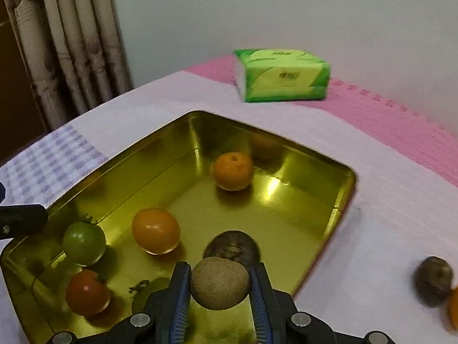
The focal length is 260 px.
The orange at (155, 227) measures 3.5 centimeters across.
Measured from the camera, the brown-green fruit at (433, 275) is 13.9 centimeters away.
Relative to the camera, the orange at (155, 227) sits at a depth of 18.1 centimeters.
